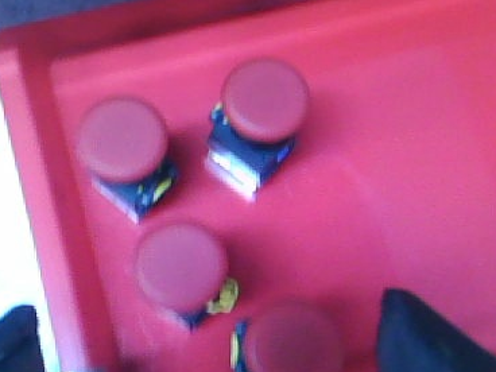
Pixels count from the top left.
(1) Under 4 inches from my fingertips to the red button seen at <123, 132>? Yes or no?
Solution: No
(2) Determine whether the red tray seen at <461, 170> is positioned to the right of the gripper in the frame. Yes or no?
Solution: Yes
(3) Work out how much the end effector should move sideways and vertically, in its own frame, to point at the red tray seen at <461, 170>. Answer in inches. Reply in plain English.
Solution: Move the gripper 5.2 inches to the right and 2.2 inches down.
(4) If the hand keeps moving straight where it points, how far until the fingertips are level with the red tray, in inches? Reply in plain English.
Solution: About 9.3 inches, forward only.
